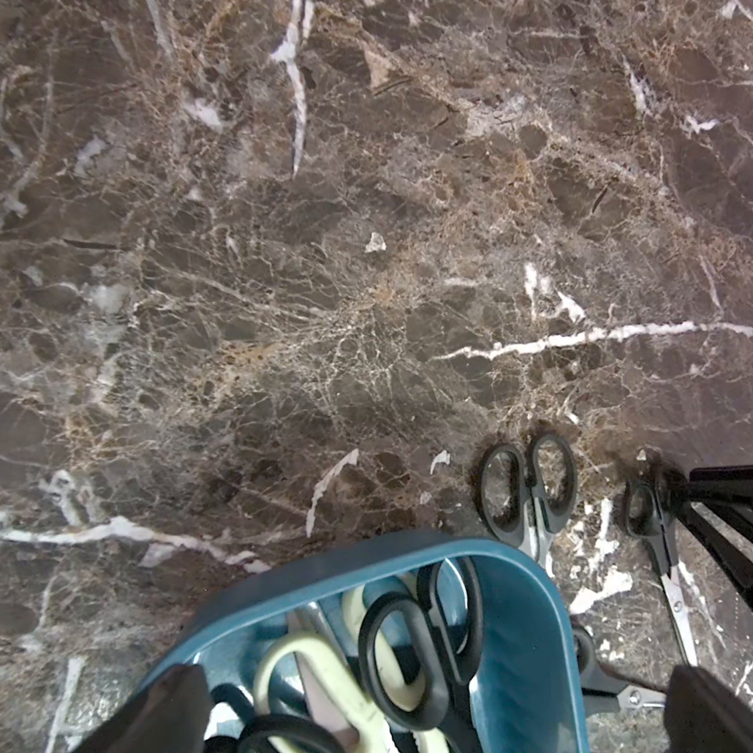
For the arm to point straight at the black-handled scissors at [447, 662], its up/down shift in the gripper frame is 4 in down.
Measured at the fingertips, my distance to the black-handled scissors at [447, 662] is 5 in.
